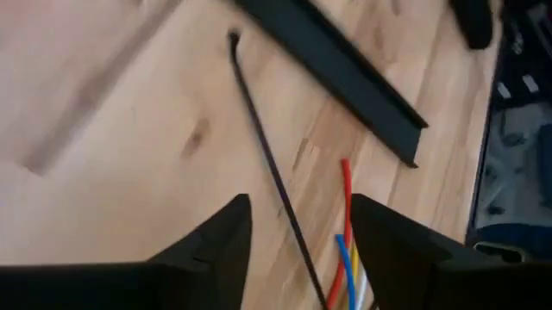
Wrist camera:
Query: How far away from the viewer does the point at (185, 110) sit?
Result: That's 6.2 in.
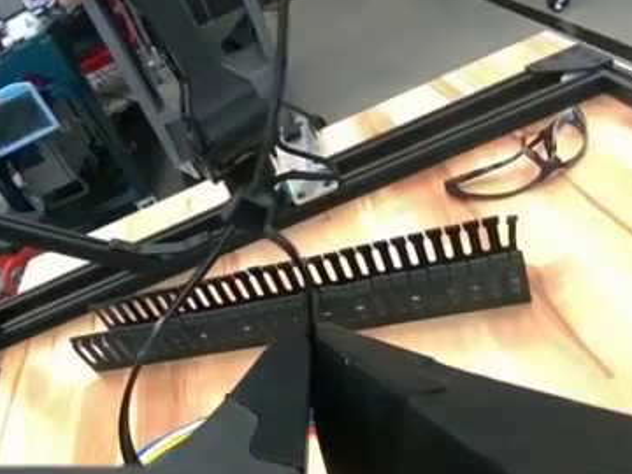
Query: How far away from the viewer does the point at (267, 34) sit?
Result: That's 94.6 in.
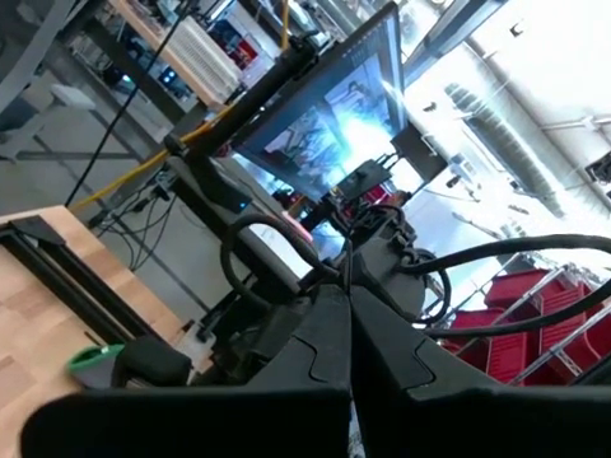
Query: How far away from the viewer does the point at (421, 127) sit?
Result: That's 156.9 in.
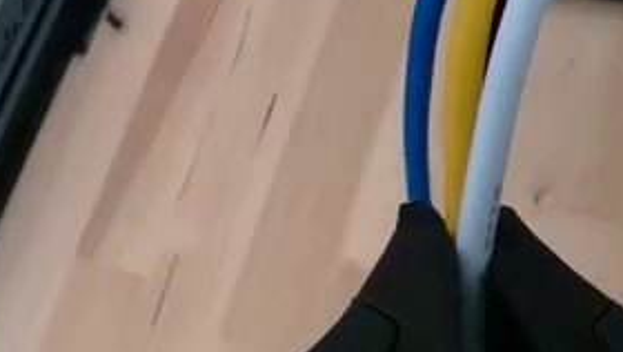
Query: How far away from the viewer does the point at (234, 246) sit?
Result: That's 12.9 in.
